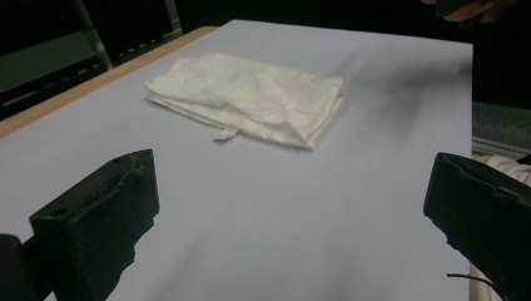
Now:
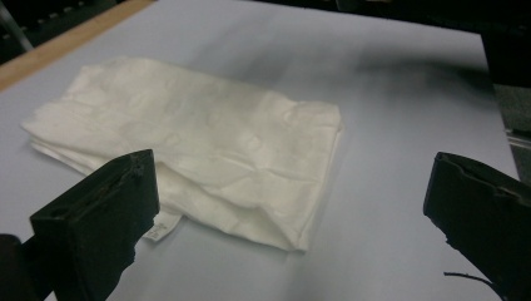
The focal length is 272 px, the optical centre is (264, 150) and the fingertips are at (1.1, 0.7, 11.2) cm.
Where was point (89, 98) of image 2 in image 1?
[182, 74]
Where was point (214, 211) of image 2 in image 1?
[258, 128]
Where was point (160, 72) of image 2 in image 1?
[227, 60]
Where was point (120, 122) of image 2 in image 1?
[202, 86]
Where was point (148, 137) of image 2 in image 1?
[219, 93]
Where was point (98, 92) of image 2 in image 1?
[187, 71]
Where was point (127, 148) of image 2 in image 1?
[206, 97]
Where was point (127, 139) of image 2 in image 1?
[206, 93]
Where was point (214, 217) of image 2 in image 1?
[257, 131]
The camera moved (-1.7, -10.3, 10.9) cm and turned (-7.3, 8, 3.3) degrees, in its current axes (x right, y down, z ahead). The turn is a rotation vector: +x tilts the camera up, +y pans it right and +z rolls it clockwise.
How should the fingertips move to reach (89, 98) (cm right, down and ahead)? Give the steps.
Match in image 1: (182, 74)
Lens distortion: small
With the camera's turn undone = (182, 74) rotated by (7.3, -8, -3.3) degrees = (128, 36)
Shift in y = 36 - 98 = -62 px
Pixels from centre = 36 - 150 = -114 px
Depth = (focal length · move down - pixels from centre · move ahead) / shift = (272 · (-10.3) - (-114) · 10.9) / (-62) = (-2801.6 - (-1242.6)) / (-62) = -1559 / (-62) = 25.1 cm
Right of the camera ≈ -16.3 cm
Down from the camera ≈ -4.8 cm
From the fingertips = (right, down, depth) - fingertips = (-16.3, -4.8, 25.1) - (1.1, 0.7, 11.2) = (-17.4, -5.5, 13.9) cm
Between the fingers? no
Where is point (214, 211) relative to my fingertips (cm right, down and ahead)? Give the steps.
Match in image 1: (258, 128)
Lens distortion: small
With the camera's turn undone = (258, 128) rotated by (7.3, -8, -3.3) degrees = (217, 93)
Shift in y = 93 - 211 = -118 px
Pixels from centre = 93 - 150 = -57 px
Depth = (focal length · move down - pixels from centre · move ahead) / shift = (272 · (-10.3) - (-57) · 10.9) / (-118) = (-2801.6 - (-621.3)) / (-118) = -2180.3 / (-118) = 18.5 cm
Right of the camera = (x - centre x) · depth / focal length = (214 - 264) · 18.5 / 272 = -3.4 cm
Down from the camera = (y - centre y) · depth / focal length = (211 - 150) · 18.5 / 272 = 4.1 cm
From the fingertips = (right, down, depth) - fingertips = (-3.4, 4.1, 18.5) - (1.1, 0.7, 11.2) = (-4.5, 3.4, 7.3) cm
Between the fingers? no
